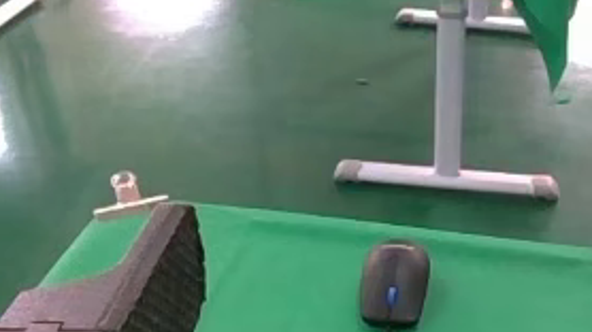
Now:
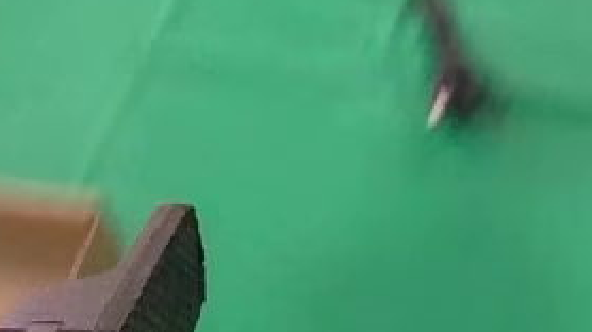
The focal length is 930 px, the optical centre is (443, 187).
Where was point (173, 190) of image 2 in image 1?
out of view
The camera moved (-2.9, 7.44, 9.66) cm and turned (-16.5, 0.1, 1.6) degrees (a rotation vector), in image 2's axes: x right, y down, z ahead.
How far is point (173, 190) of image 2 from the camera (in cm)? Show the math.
Match in image 1: out of view, so can't triangulate
Depth by eye ~ 61.9 cm
